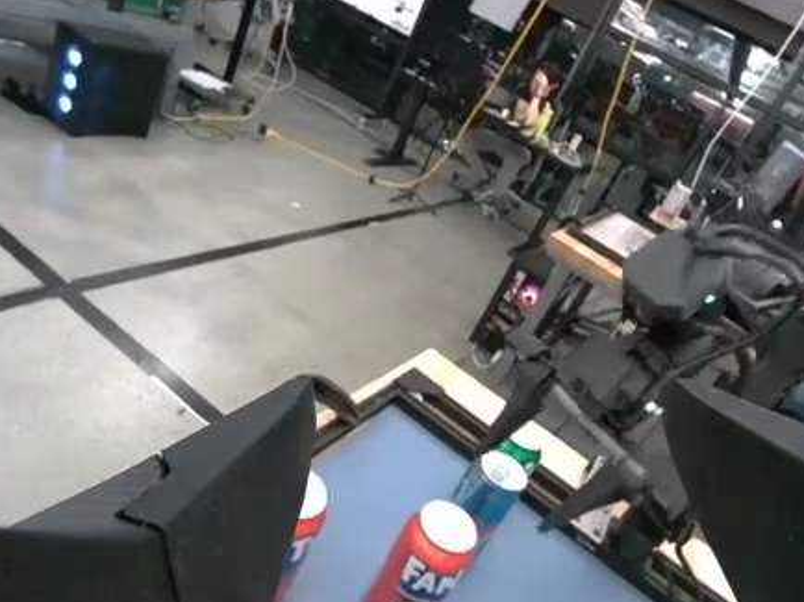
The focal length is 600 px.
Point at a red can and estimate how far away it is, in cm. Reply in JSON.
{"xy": [432, 554], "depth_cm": 49.8}
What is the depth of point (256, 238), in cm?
283.6
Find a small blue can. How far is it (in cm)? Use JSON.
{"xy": [489, 489], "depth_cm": 58.7}
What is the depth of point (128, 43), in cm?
279.5
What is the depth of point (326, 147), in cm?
437.7
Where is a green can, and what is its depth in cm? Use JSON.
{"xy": [523, 452], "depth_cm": 66.4}
